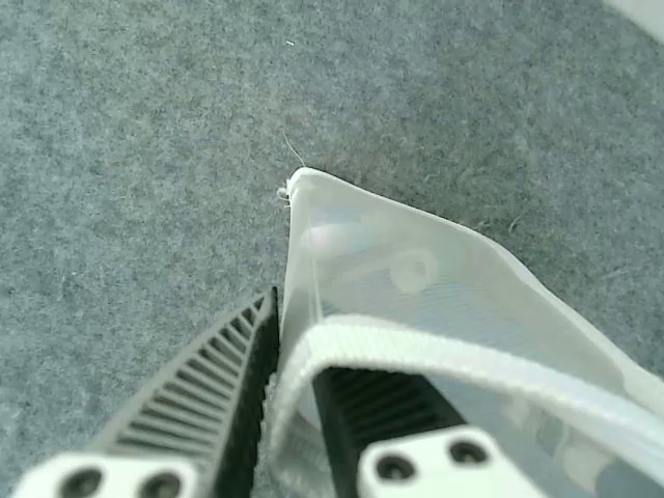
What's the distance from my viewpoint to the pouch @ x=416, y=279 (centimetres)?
28.1 cm
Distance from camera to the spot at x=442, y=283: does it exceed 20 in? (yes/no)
No
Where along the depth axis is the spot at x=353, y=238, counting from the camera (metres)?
0.277 m
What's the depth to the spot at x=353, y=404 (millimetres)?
94 mm
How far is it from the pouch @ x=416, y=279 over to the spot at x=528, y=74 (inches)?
6.4 in
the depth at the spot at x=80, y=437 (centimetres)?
25.7 cm
